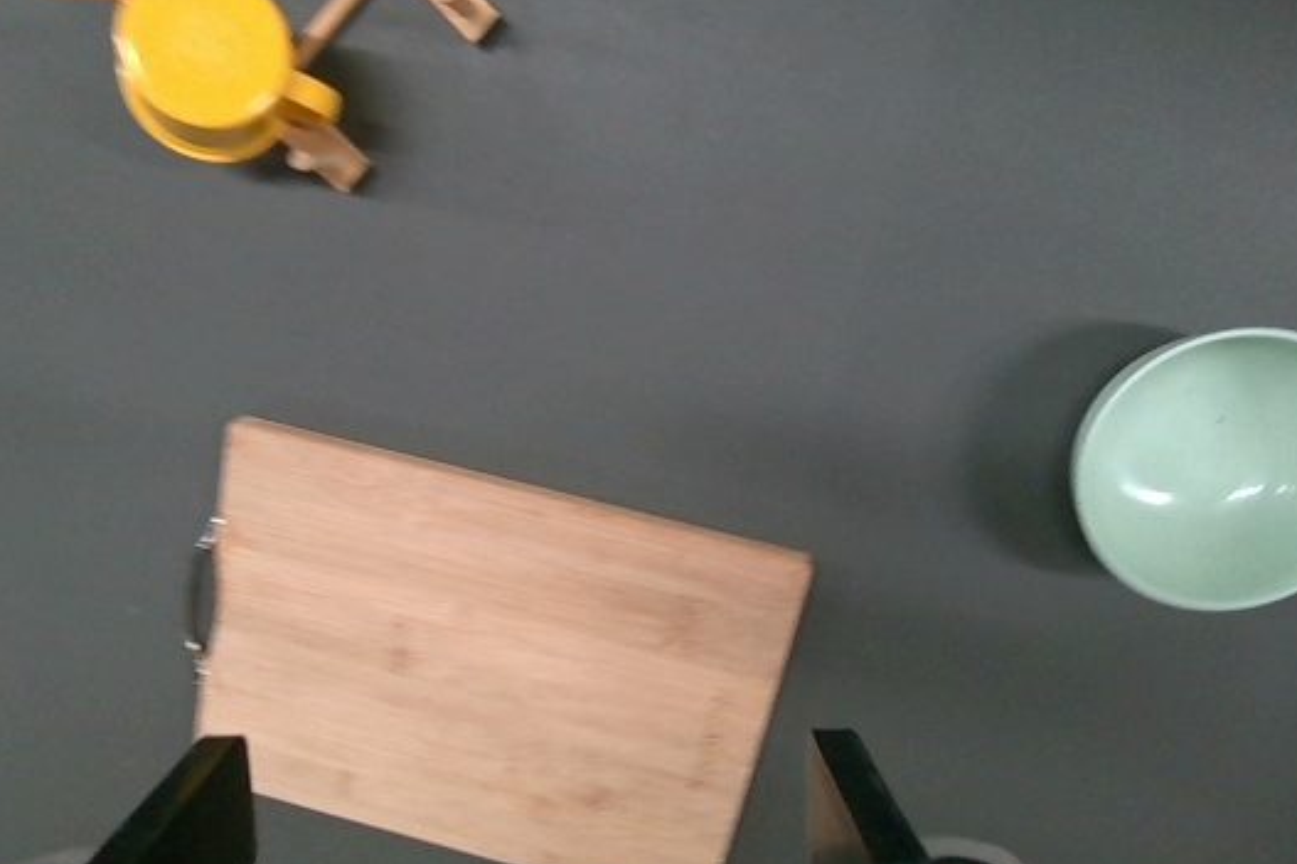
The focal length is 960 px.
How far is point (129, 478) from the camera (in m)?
0.563
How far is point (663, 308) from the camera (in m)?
0.500
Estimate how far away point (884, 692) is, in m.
0.538
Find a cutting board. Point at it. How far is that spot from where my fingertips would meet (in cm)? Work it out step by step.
Where the fingertips would meet: pixel (533, 794), depth ≈ 16.4 cm
Cutting board: pixel (473, 663), depth ≈ 55.3 cm
Ahead = object depth − fingertip depth = 55.3 − 16.4 = 38.9 cm
Right of the fingertips ≈ -5.9 cm
Down from the fingertips ≈ 7.1 cm
Total distance = √(ahead² + right² + down²) = √(38.9² + (-5.9)² + 7.1²) = 40.0 cm
